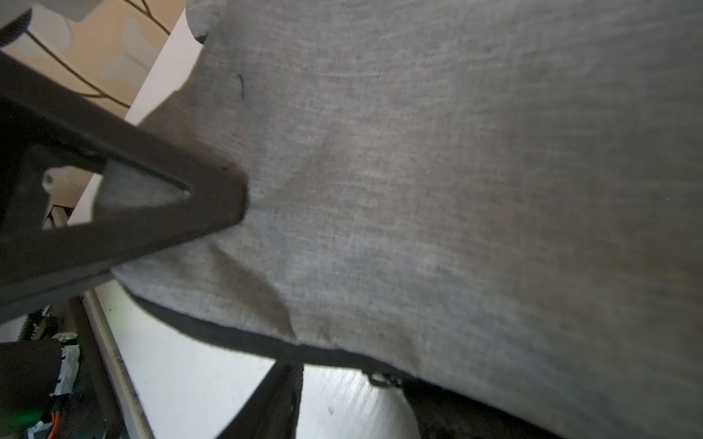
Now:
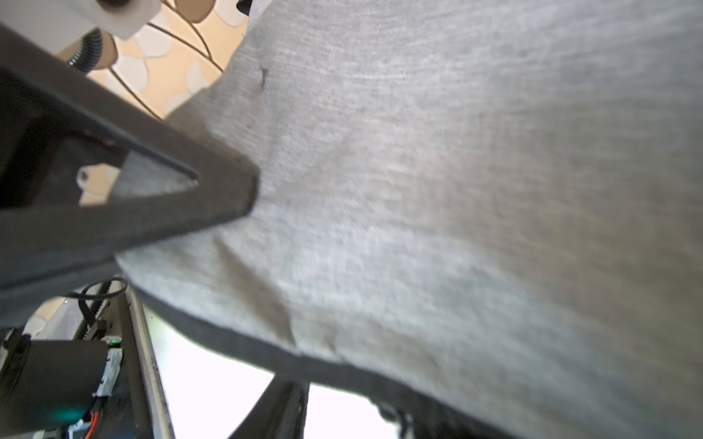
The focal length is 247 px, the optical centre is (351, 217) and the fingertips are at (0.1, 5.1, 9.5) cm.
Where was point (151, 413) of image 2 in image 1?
[120, 405]
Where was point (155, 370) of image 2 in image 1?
[120, 362]
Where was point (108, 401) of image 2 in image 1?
[69, 399]
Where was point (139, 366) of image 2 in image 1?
[101, 360]
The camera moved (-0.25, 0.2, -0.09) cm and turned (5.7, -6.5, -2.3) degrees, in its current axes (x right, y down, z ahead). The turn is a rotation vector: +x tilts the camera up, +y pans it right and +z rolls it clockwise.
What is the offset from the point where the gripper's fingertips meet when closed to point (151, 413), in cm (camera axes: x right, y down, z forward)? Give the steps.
In image 1: (120, 405)
Lens distortion: small
With the camera's turn undone = (120, 405) rotated by (-5.7, 6.5, 2.3) degrees = (145, 417)
Shift in x = 145 - 151 = -6 px, too small to triangulate
Depth ≈ 19.7 cm
Right of the camera ≈ -16.1 cm
Down from the camera ≈ 14.6 cm
From the fingertips = (right, down, depth) - fingertips = (-16.1, 14.6, 19.7) - (0.1, 5.1, 9.5) = (-16.2, 9.5, 10.2) cm
Between the fingers? no
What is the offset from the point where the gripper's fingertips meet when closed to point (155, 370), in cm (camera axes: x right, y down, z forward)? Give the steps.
In image 1: (120, 362)
Lens distortion: small
With the camera's turn undone = (120, 362) rotated by (-5.7, 6.5, 2.3) degrees = (150, 372)
Shift in x = 150 - 155 = -5 px, too small to triangulate
Depth ≈ 22.2 cm
Right of the camera ≈ -17.7 cm
Down from the camera ≈ 12.9 cm
From the fingertips = (right, down, depth) - fingertips = (-17.7, 12.9, 22.2) - (0.1, 5.1, 9.5) = (-17.8, 7.8, 12.7) cm
Between the fingers? no
